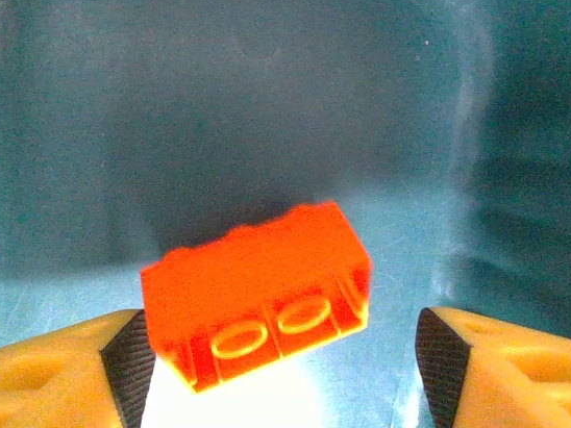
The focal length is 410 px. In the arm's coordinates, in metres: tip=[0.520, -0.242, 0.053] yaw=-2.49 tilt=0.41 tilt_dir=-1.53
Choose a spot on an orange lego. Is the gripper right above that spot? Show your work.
Orange lego: at (253, 293)
Spot straight below the gripper: (285, 327)
Gap right in the picture ≈ -0.008 m
Gap up in the picture ≈ 0.011 m
Picture right, in the arm's axes = (cos(yaw), sin(yaw)) = (cos(-2.49), sin(-2.49)) = (-0.795, -0.606)
Picture up, in the arm's axes = (-sin(yaw), cos(yaw)) = (0.606, -0.795)
Move = gap right × picture right + gap up × picture up = -0.008 × (-0.795, -0.606) + 0.011 × (0.606, -0.795) = (0.013, -0.004) m
New position = tip + move = (0.520, -0.242) + (0.013, -0.004) = (0.533, -0.246) m
Distance to move = √(0.013² + (-0.004)²) = 0.014 m
Lined up (within 0.02 m)? 0.014 < 0.02, so yes
